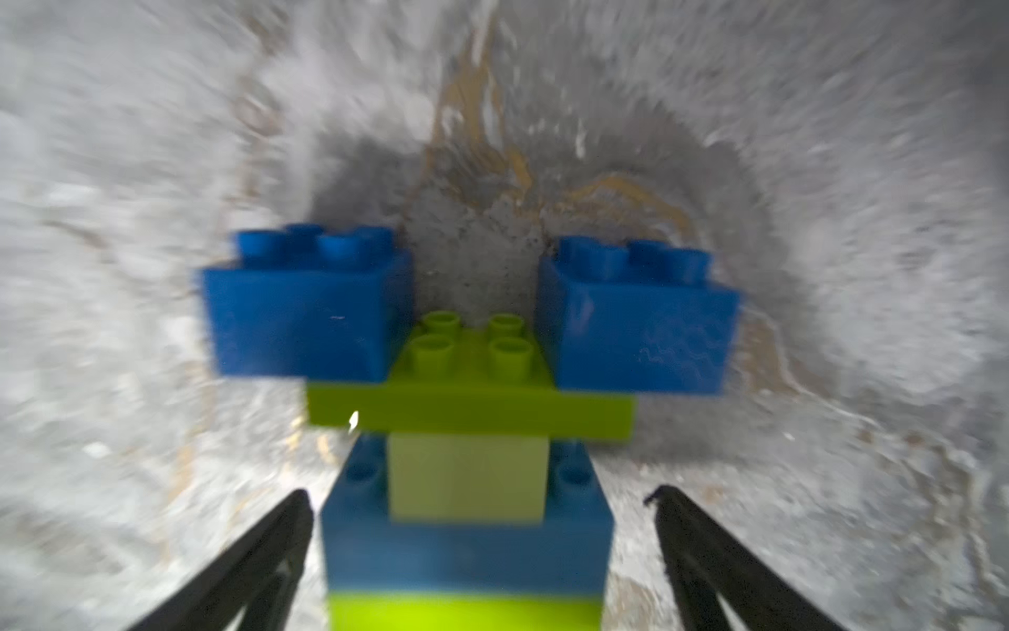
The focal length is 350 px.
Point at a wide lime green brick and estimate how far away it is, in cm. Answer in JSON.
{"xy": [359, 612], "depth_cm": 7.6}
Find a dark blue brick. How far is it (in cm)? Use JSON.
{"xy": [310, 305], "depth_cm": 6.2}
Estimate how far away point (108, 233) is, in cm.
9.0
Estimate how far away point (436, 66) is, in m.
0.084
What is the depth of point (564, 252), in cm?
8.6
